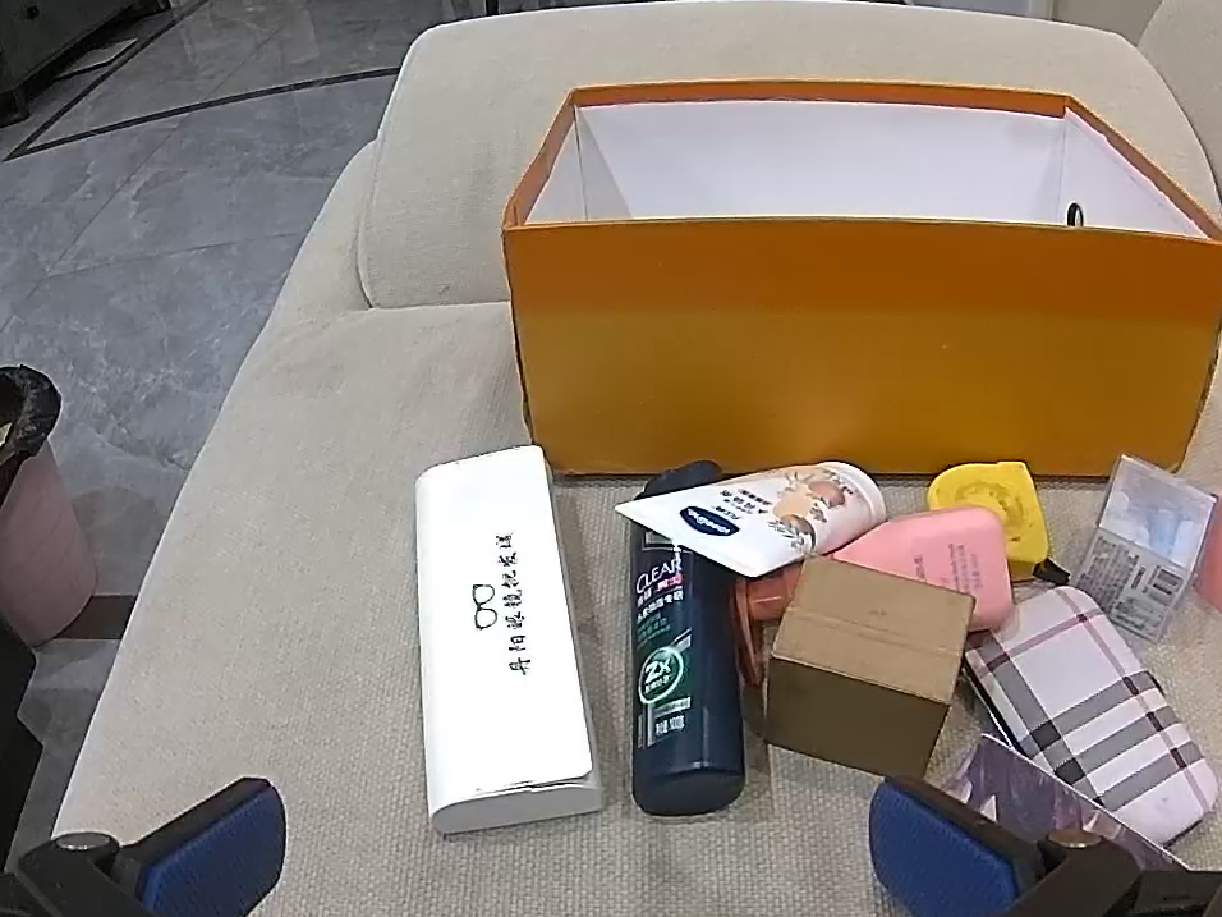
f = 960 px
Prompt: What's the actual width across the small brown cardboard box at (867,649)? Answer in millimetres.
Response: Approx. 55 mm.

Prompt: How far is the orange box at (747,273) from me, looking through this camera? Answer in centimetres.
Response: Approx. 33 cm.

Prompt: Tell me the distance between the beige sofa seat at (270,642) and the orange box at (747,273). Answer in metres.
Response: Approx. 0.24 m.

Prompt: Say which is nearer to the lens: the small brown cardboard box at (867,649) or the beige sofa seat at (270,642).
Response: The small brown cardboard box.

